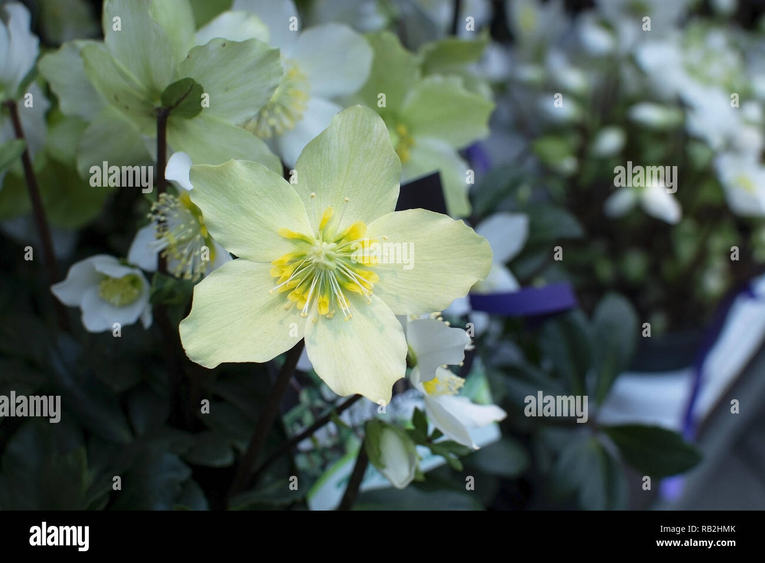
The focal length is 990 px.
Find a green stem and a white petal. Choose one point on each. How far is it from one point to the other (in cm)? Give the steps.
Green stem: at (265, 421), depth ≈ 26.9 cm
White petal: at (239, 316), depth ≈ 24.0 cm
Difference across the image ≈ 3.0 cm
Depth difference = 26.9 - 24.0 = 2.9 cm
Distance = √(difference across the image² + depth difference²) = √(3.0² + 2.9²) = 4.2 cm
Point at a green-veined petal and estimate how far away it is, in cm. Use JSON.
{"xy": [349, 168], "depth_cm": 24.6}
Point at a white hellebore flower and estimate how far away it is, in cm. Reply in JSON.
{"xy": [324, 260], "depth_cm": 25.2}
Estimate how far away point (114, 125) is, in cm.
27.5
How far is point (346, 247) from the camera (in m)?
0.254
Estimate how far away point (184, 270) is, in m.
0.276
